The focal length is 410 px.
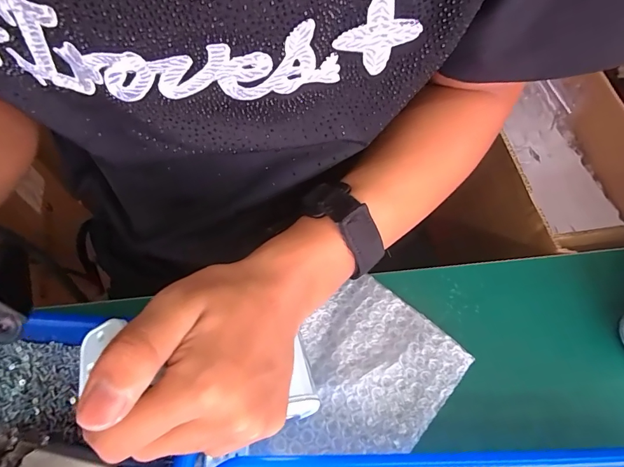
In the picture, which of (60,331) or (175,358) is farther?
(60,331)

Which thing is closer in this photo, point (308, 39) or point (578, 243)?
point (308, 39)

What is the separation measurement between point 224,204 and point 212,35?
0.150 m

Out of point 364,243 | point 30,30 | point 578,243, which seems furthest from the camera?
point 578,243

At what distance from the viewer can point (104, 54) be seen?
0.607 ft

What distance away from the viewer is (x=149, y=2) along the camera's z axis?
0.537 feet

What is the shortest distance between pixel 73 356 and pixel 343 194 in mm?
238

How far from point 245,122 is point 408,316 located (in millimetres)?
201

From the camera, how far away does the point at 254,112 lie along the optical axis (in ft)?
0.735

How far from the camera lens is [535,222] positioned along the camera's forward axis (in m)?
0.387

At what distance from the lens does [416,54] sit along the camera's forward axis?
0.200 m

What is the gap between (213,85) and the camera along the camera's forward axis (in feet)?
0.665

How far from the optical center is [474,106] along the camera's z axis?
11.30 inches

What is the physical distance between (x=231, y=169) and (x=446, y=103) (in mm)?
159

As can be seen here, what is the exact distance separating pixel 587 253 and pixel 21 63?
17.13 inches

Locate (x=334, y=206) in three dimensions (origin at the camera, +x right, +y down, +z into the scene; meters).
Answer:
(0.015, -0.017, 0.256)

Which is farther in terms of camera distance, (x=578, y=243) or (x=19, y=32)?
(x=578, y=243)

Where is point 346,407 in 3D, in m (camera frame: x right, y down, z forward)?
(0.026, 0.128, 0.298)

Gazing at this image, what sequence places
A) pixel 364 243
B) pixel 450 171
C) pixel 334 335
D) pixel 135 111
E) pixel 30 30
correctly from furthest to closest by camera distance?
1. pixel 334 335
2. pixel 450 171
3. pixel 364 243
4. pixel 135 111
5. pixel 30 30

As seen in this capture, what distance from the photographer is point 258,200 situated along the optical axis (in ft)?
0.981

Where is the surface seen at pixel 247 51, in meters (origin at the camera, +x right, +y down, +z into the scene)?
(-0.028, -0.080, 0.182)

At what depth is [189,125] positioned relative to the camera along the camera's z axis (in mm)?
230

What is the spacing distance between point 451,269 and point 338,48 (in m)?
0.229
